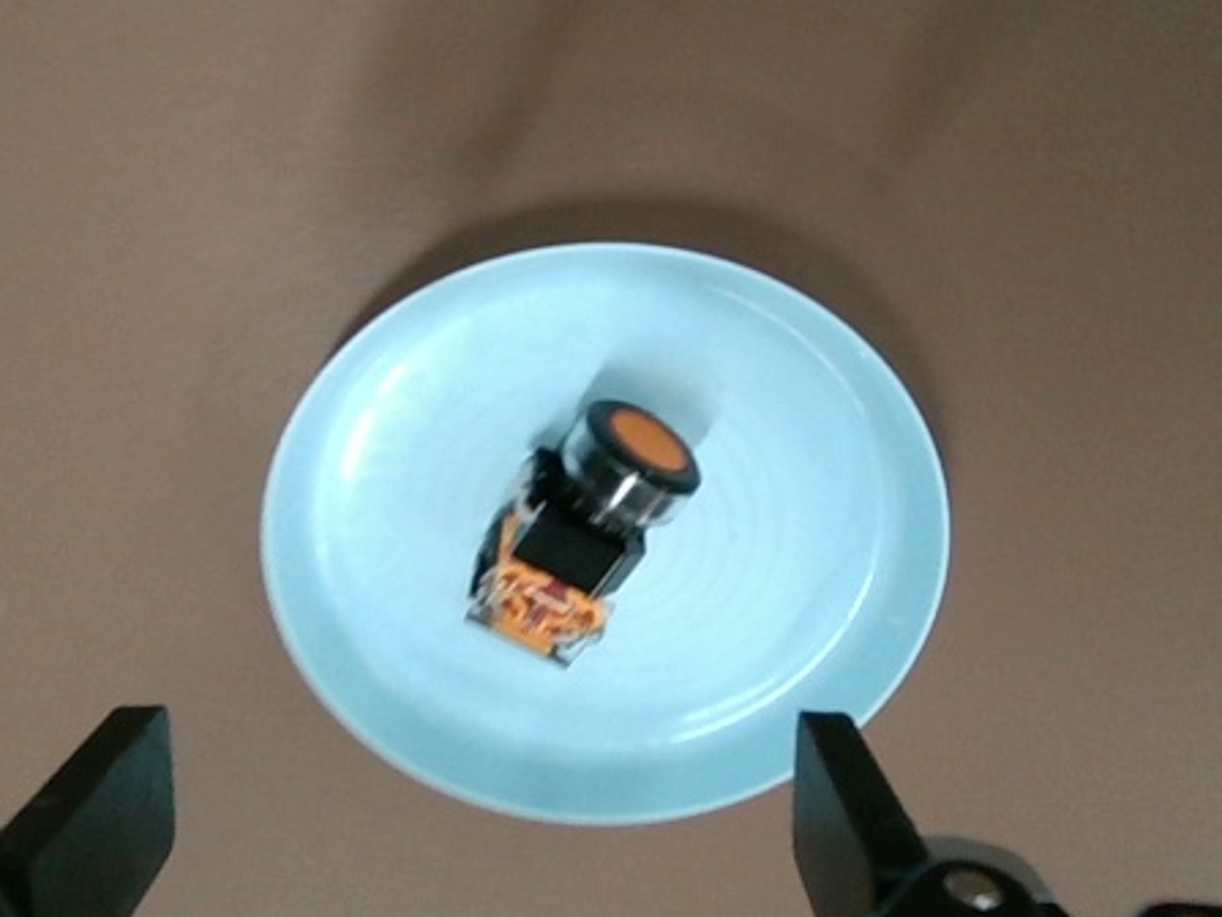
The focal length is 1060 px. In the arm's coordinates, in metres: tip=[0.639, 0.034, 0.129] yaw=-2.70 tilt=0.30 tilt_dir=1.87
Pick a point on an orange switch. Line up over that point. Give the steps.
Orange switch: pixel (587, 536)
Going straight down, the gripper lands at: (532, 419)
Offset right in the picture ≈ 0.015 m
Offset up in the picture ≈ -0.022 m
Picture right, in the arm's axes = (cos(yaw), sin(yaw)) = (cos(-2.70), sin(-2.70)) = (-0.904, -0.427)
Picture up, in the arm's axes = (-sin(yaw), cos(yaw)) = (0.427, -0.904)
Move = offset right × picture right + offset up × picture up = 0.015 × (-0.904, -0.427) + (-0.022) × (0.427, -0.904) = (-0.023, 0.013) m
Target = tip + move = (0.639, 0.034) + (-0.023, 0.013) = (0.616, 0.047) m
Length of the move = √((-0.023)² + 0.013²) = 0.026 m
Lined up to begin with (within 0.02 m)? 0.026 ≥ 0.02, so no
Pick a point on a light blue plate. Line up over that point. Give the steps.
Light blue plate: pixel (816, 604)
Going straight down, the gripper lands at: (532, 419)
Offset right in the picture ≈ 0.081 m
Offset up in the picture ≈ -0.061 m
Picture right, in the arm's axes = (cos(yaw), sin(yaw)) = (cos(-2.70), sin(-2.70)) = (-0.904, -0.427)
Picture up, in the arm's axes = (-sin(yaw), cos(yaw)) = (0.427, -0.904)
Move = offset right × picture right + offset up × picture up = 0.081 × (-0.904, -0.427) + (-0.061) × (0.427, -0.904) = (-0.099, 0.021) m
Target = tip + move = (0.639, 0.034) + (-0.099, 0.021) = (0.540, 0.055) m
Length of the move = √((-0.099)² + 0.021²) = 0.101 m
Lined up to begin with (within 0.02 m)? 0.101 ≥ 0.02, so no
